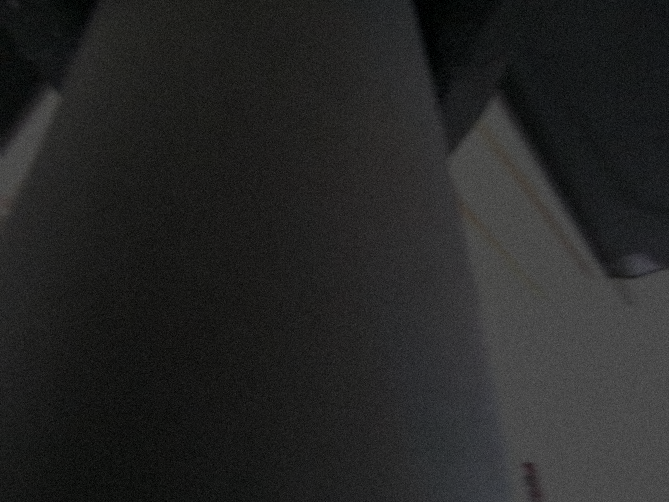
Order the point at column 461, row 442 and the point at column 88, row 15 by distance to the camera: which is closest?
The point at column 461, row 442
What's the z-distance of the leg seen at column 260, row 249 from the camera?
4 centimetres
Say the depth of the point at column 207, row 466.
4 centimetres
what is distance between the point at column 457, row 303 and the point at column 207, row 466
3 centimetres
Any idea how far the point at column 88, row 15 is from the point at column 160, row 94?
2 centimetres
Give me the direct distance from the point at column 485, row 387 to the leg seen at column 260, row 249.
3 centimetres
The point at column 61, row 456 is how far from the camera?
4 centimetres
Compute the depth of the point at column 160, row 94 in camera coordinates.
5 centimetres
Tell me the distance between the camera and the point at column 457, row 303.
5 centimetres
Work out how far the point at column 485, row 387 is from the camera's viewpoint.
5 centimetres
